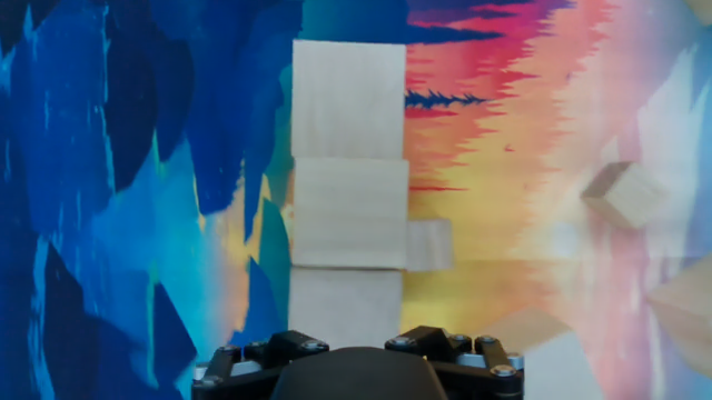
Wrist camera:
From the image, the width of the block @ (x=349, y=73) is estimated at two inches.
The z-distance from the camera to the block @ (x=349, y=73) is ten inches.
